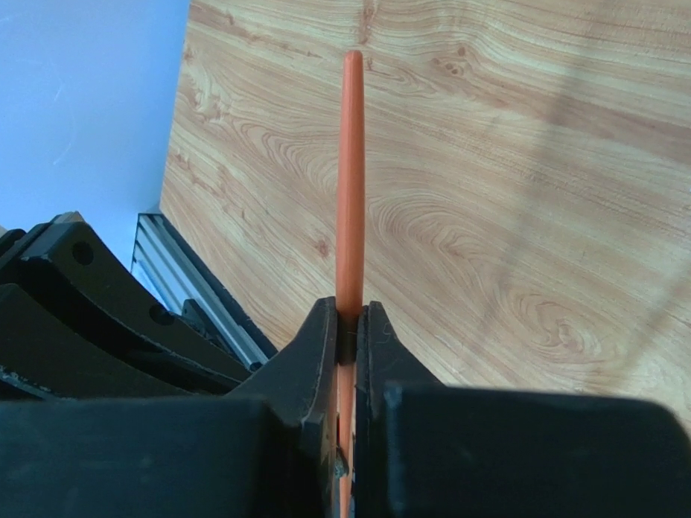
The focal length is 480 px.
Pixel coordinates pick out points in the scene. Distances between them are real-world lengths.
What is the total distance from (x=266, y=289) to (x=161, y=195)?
28.5cm

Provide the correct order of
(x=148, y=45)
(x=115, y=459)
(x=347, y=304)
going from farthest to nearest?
1. (x=148, y=45)
2. (x=347, y=304)
3. (x=115, y=459)

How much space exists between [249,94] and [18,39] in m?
0.280

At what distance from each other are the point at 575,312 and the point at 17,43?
607 mm

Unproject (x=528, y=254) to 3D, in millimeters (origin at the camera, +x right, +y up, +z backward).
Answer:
(97, 3, -253)

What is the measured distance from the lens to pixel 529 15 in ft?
0.807

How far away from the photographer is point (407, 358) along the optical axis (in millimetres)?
97

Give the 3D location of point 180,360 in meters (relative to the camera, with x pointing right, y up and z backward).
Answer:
(-0.055, -0.034, -0.160)

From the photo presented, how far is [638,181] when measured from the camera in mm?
211

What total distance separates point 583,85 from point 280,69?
0.271 meters

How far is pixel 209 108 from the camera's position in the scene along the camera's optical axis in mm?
527

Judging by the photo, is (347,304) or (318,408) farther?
(347,304)

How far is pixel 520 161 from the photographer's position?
25.4cm

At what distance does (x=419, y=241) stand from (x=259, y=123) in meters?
0.223

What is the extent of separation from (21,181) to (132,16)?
247mm

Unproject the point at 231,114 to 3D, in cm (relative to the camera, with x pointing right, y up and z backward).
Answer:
(-11.7, 14.8, -49.2)

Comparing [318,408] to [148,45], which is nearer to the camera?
[318,408]

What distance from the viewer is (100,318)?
151mm

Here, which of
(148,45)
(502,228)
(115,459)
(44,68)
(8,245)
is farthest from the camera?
(148,45)

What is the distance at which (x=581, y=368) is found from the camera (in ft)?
0.768

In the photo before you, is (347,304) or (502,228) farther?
(502,228)

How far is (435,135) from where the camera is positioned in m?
0.296

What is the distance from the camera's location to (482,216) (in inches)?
10.75
